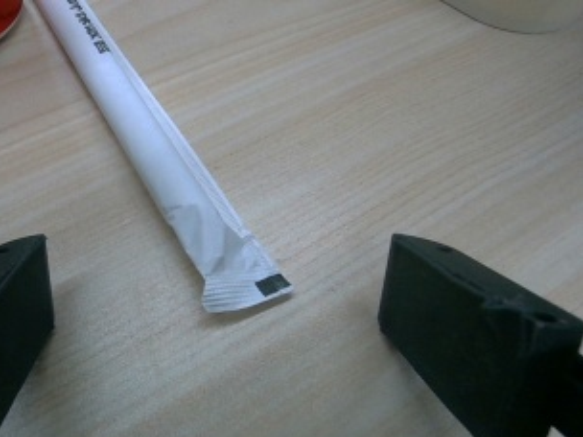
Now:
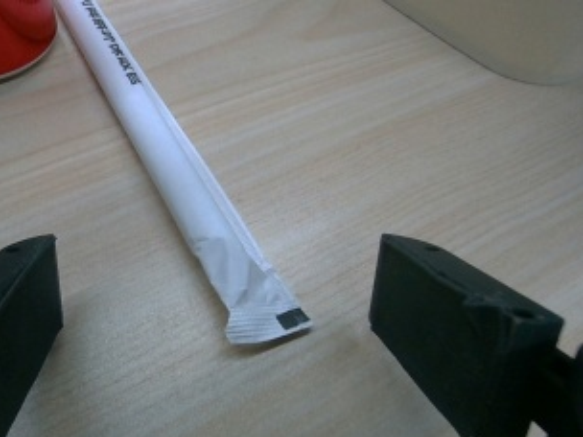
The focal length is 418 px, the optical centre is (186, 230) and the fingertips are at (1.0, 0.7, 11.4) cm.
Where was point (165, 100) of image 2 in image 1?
[138, 69]
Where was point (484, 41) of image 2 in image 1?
out of view
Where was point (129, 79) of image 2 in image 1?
[97, 48]
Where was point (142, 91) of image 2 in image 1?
[111, 59]
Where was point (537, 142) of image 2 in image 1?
[527, 93]
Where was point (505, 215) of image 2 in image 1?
[493, 169]
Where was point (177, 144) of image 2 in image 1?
[149, 113]
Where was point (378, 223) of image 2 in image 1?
[361, 184]
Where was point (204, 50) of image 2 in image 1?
[177, 16]
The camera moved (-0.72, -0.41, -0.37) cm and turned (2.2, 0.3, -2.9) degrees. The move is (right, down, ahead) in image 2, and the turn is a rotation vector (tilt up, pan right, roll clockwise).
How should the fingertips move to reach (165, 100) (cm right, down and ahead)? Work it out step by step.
Same point in image 1: (138, 69)
Lens distortion: small
Corrected for the turn = (138, 69) rotated by (-2.2, -0.3, 2.9) degrees = (144, 85)
Shift in x = 144 - 165 = -21 px
Pixels from centre = 144 - 186 = -42 px
Depth = (focal length * move right - pixels from centre * move ahead) / shift = (418 * (-0.72) - (-42) * (-0.37)) / (-21) = (-300.96 - 15.54) / (-21) = -316.5 / (-21) = 15.1 cm
Right of the camera = (x - centre x) * depth / focal length = (165 - 186) * 15.1 / 418 = -0.8 cm
Down from the camera = (y - centre y) * depth / focal length = (100 - 230) * 15.1 / 418 = -4.7 cm
Offset = (right, down, depth) - fingertips = (-0.8, -4.7, 15.1) - (1.0, 0.7, 11.4) = (-1.8, -5.4, 3.7) cm
Between the fingers? no
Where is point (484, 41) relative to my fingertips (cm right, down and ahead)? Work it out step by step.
Same point in image 1: out of view, so can't triangulate
Depth: about 16.2 cm
Right of the camera: about 11.7 cm
Down from the camera: about -7.4 cm
Offset = (right, down, depth) - fingertips = (11.7, -7.4, 16.2) - (1.0, 0.7, 11.4) = (10.7, -8.1, 4.8) cm
Between the fingers? no
